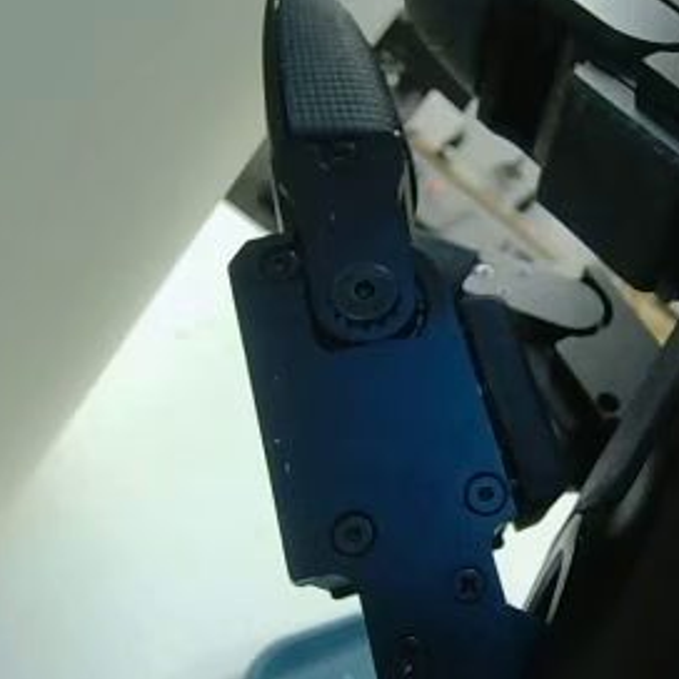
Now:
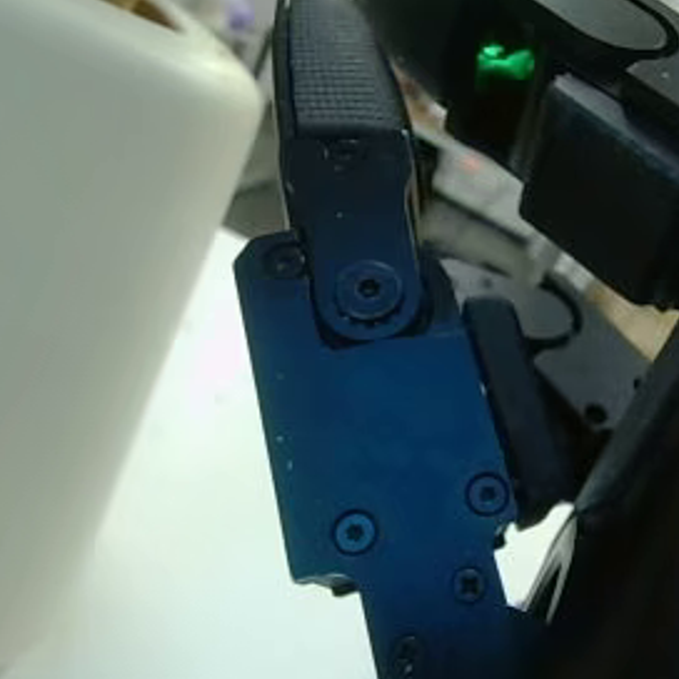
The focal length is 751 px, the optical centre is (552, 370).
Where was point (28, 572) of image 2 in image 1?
[3, 436]
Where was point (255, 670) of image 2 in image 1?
[194, 592]
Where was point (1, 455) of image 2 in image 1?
[13, 305]
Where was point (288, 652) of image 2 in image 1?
[227, 582]
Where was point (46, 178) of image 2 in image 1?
[132, 40]
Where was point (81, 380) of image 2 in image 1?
[107, 249]
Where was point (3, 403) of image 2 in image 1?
[31, 251]
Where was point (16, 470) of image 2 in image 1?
[22, 324]
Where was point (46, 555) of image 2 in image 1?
[24, 422]
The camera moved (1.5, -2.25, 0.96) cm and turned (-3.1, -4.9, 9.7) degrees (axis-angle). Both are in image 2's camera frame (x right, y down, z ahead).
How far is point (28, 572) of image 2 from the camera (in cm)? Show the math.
Same point in image 1: (3, 436)
Lens distortion: small
Corrected for the turn = (3, 436) rotated by (3.1, 4.9, -9.7) degrees = (113, 474)
Parallax in y = 474 − 572 = -98 px
Pixels from centre = 474 − 370 = 104 px
Depth = (focal length × move down − pixels from centre × move ahead) ÷ parallax = (751 × (-2.25) − 104 × 0.96) ÷ (-98) = (-1689.75 − 99.84) ÷ (-98) = -1789.59 ÷ (-98) = 18.3 cm
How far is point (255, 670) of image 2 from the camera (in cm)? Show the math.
Same point in image 1: (194, 592)
Lens distortion: small
Corrected for the turn = (194, 592) rotated by (3.1, 4.9, -9.7) degrees = (311, 591)
Parallax in y = 591 − 670 = -79 px
Pixels from centre = 591 − 370 = 221 px
Depth = (focal length × move down − pixels from centre × move ahead) ÷ parallax = (751 × (-2.25) − 221 × 0.96) ÷ (-79) = (-1689.75 − 212.16) ÷ (-79) = -1901.91 ÷ (-79) = 24.1 cm
